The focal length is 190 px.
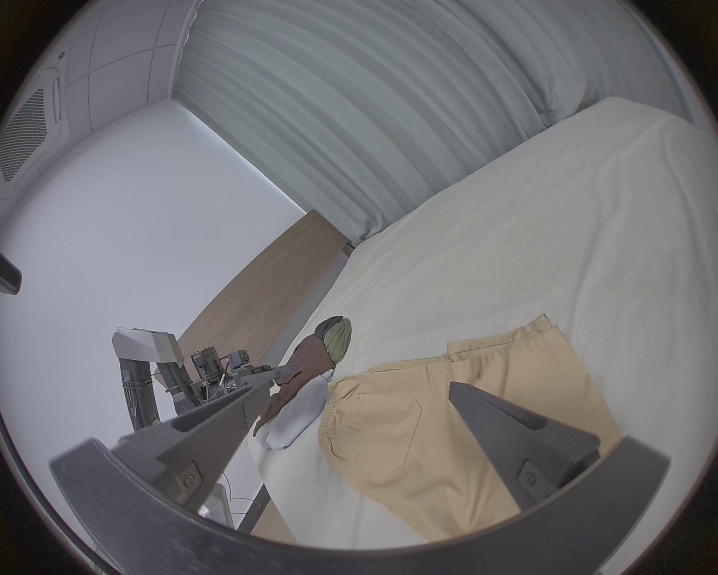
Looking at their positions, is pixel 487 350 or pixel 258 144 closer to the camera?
pixel 487 350

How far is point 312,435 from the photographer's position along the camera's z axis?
0.395 meters

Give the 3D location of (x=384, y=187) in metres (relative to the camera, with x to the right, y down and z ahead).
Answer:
(0.172, -0.657, 1.183)

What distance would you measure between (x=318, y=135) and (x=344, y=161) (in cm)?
24.2

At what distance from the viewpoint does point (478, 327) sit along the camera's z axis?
0.295 meters

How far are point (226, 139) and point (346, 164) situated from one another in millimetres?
1094

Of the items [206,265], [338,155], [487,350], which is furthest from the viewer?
[338,155]

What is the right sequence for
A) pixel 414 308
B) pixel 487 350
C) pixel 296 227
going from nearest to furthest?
pixel 487 350 < pixel 414 308 < pixel 296 227

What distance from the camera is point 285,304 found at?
1112mm

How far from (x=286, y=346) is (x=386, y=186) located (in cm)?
115.6

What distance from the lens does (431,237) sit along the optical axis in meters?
0.692

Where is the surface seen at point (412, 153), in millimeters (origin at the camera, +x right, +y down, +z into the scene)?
(309, -759, 942)

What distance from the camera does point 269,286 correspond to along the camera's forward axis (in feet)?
3.574

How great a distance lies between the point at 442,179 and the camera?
3.187 feet

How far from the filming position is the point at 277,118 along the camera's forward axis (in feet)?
3.282

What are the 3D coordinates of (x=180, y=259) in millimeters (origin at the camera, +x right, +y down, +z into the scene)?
(-1030, -165, 873)

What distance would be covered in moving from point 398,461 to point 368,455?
0.053 metres

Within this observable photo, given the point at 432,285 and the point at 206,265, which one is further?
the point at 206,265

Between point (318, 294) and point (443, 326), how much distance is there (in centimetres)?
99.6

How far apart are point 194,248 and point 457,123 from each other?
5.290ft

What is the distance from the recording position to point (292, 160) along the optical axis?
3.923 ft

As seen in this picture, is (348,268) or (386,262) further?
(348,268)

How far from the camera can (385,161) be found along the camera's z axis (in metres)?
1.022
